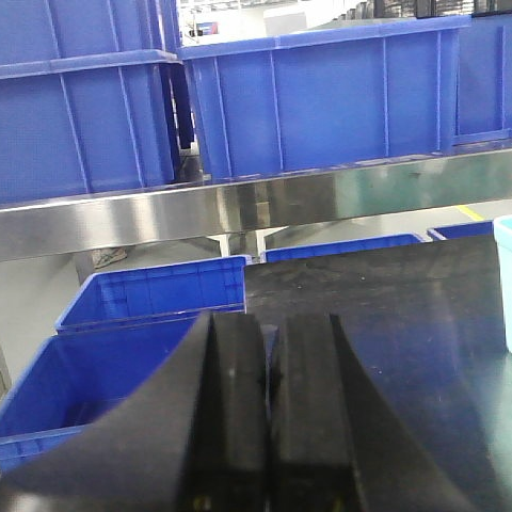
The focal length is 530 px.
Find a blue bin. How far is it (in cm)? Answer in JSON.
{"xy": [321, 98], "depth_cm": 65.2}
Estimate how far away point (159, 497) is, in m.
0.057
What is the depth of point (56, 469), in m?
0.062
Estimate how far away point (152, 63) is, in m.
0.621
